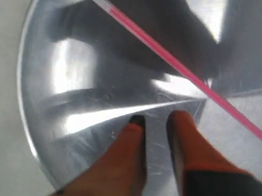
How far are you from the stick at pixel 183,67? Measure from the fingertips. In inches, please.
Answer:
Approximately 2.8 in.
How far are you from the plate at pixel 47,75? Measure from the fingertips. In inches, please.
Answer:
Approximately 4.1 in.
